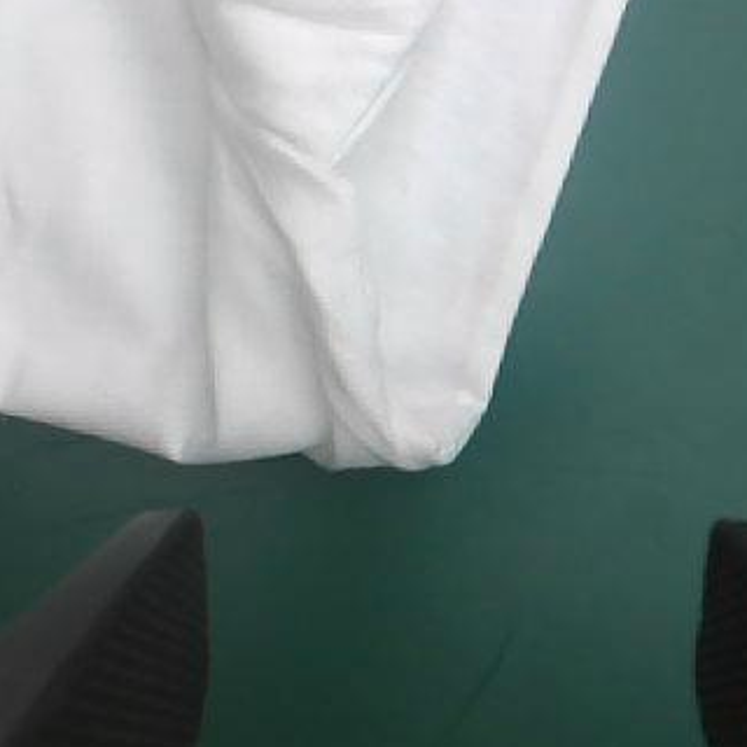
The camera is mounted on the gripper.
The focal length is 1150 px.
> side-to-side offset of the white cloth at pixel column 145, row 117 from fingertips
left by 0.066 meters
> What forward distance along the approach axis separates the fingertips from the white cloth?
0.145 meters
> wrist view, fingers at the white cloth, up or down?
up
